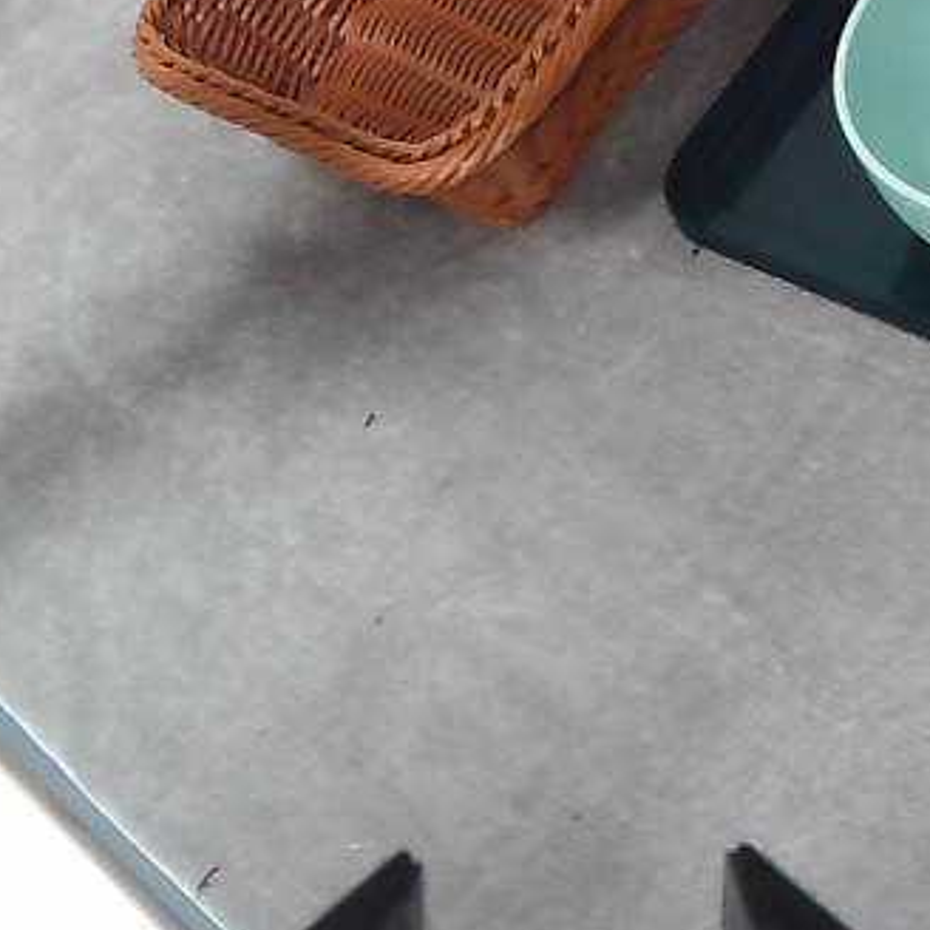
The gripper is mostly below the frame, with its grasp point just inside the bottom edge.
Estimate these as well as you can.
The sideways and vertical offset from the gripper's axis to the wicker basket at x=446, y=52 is 4.6 centimeters to the left and 8.5 centimeters up.
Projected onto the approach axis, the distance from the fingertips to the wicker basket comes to 42.2 centimeters.
